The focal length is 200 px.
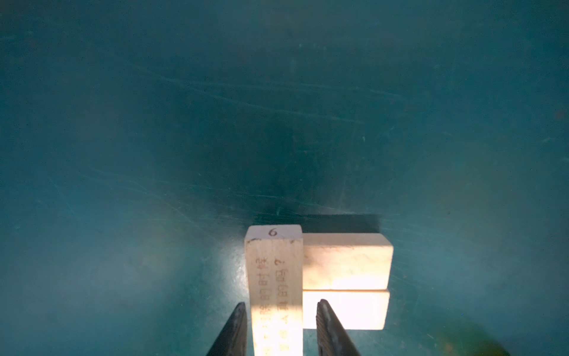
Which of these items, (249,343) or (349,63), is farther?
(249,343)

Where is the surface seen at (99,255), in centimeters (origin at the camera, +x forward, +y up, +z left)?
(11.8, -3.2, 10.8)

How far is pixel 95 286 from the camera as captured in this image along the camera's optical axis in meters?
0.12

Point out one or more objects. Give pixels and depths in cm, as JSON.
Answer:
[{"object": "cross plank", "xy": [274, 277], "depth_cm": 9.0}]

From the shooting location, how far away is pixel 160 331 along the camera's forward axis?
13.3cm

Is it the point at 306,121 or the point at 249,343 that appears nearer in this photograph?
the point at 306,121

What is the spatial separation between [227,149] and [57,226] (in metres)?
0.11

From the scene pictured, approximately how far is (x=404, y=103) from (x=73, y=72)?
0.16 m

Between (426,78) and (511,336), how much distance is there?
164 millimetres

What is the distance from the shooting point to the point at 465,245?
11.3cm

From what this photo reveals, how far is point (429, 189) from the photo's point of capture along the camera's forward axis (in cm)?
10.5

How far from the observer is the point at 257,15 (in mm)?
86

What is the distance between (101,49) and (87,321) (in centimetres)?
15.2

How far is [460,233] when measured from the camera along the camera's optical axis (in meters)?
0.11

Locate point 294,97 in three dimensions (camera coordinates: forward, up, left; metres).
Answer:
(0.095, 0.044, -0.007)

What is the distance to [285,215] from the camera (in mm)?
110

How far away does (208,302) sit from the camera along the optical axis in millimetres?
126
